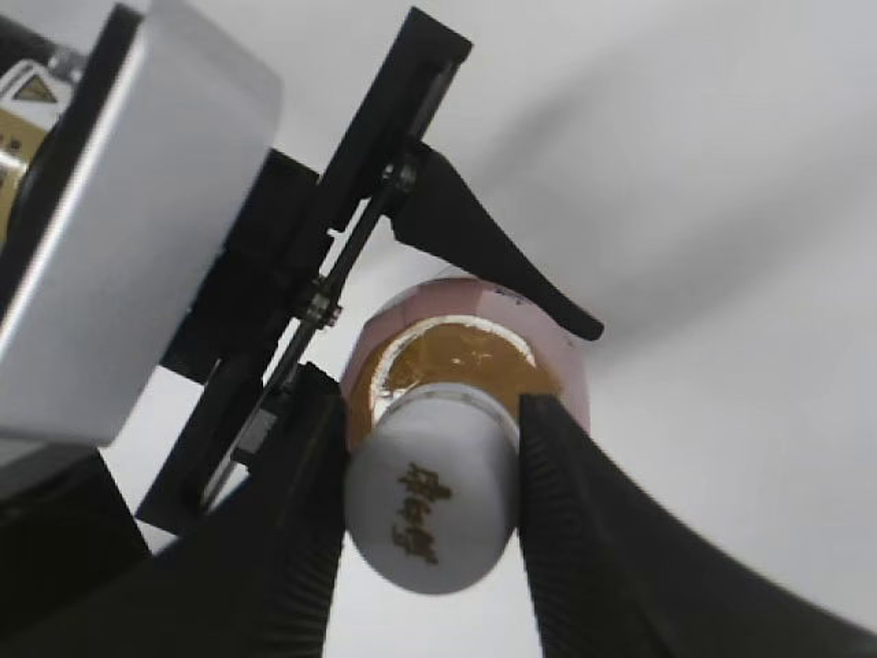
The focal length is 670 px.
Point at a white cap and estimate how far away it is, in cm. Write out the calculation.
Position in the image: (430, 487)
Edges: (431, 384), (431, 592)
Apparent size = 592 - 384 = 208 px
Real size ~ 3.3 cm
Distance = focal length * real size / apparent size = 670 * 3.3 / 208 = 10.6 cm
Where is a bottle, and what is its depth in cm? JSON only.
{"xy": [443, 363], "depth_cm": 14.1}
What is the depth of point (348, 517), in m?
0.11
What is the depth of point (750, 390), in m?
0.31
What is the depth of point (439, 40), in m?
0.16
